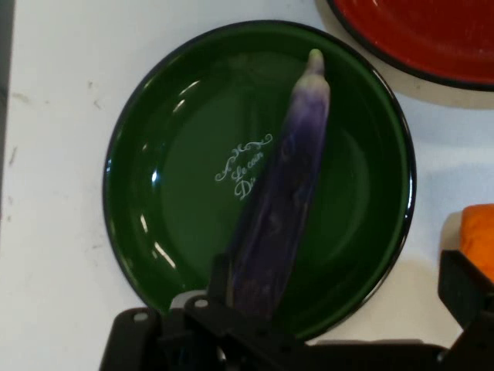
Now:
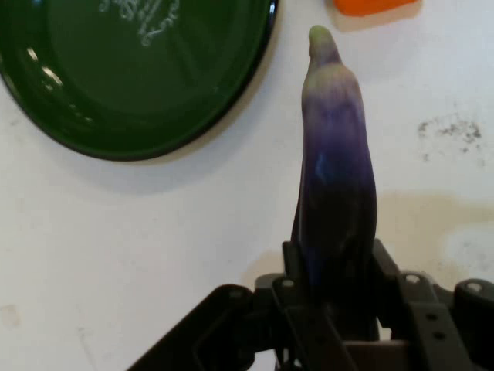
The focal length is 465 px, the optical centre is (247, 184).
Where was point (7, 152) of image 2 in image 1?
[79, 271]
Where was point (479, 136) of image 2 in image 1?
out of view
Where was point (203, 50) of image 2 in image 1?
[306, 255]
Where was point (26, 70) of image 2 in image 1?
[130, 211]
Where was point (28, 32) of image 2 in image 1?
[143, 175]
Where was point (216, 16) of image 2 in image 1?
[328, 230]
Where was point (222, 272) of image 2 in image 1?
out of view
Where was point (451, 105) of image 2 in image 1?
out of view
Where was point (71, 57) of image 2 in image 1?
[175, 210]
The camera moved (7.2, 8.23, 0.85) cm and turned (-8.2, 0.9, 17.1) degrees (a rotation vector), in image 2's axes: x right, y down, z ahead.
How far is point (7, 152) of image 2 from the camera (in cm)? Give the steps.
Same point in image 1: (79, 271)
Lens distortion: small
With the camera's turn undone = (79, 271) rotated by (8.2, -0.9, -17.1) degrees = (98, 250)
Shift in y = 250 − 152 = 98 px
Pixels from centre = 250 − 184 = 66 px
Depth = (focal length × move down − pixels from centre × move ahead) ÷ shift = (465 × 8.23 − 66 × 0.85) ÷ 98 = (3826.95 − 56.1) ÷ 98 = 3770.85 ÷ 98 = 38.5 cm
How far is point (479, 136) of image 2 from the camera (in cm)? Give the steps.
Same point in image 1: out of view, so can't triangulate
Depth ≈ 27.7 cm
